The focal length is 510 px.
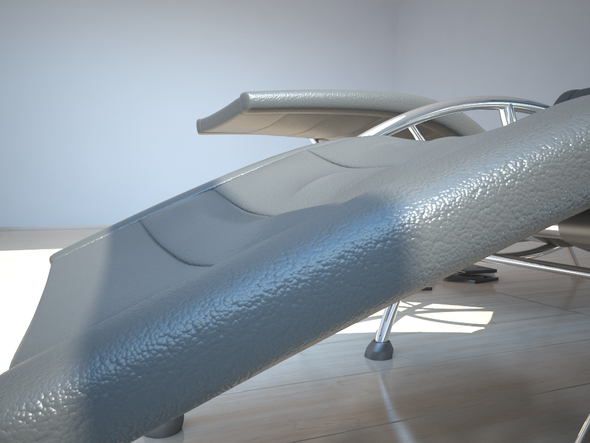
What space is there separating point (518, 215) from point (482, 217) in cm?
2

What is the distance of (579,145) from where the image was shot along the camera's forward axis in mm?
311

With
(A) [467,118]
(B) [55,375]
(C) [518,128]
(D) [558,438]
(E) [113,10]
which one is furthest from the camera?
(E) [113,10]

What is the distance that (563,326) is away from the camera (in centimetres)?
169

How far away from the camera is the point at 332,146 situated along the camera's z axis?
34.0 inches

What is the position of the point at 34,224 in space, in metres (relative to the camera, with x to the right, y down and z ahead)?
(-2.74, 0.03, 5.38)

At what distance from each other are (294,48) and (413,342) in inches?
216

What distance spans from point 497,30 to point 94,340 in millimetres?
5840

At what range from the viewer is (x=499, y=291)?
7.49 feet

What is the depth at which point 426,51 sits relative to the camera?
251 inches

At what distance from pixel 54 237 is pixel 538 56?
15.6 ft

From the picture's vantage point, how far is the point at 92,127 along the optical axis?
5.54m

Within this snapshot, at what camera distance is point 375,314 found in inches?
72.2

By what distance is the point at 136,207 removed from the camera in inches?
227

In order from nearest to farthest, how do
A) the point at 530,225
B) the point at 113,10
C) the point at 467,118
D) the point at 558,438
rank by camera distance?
the point at 530,225 < the point at 558,438 < the point at 467,118 < the point at 113,10

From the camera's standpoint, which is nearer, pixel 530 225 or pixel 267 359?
pixel 267 359

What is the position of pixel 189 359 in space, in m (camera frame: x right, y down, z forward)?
(-0.05, 0.07, 0.25)

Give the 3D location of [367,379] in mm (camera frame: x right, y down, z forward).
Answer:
(170, 372, 1203)

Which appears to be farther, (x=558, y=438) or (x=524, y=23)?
(x=524, y=23)

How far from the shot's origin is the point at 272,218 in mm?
388

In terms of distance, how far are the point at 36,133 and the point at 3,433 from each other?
580 cm

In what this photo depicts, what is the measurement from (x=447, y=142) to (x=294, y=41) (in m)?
6.13
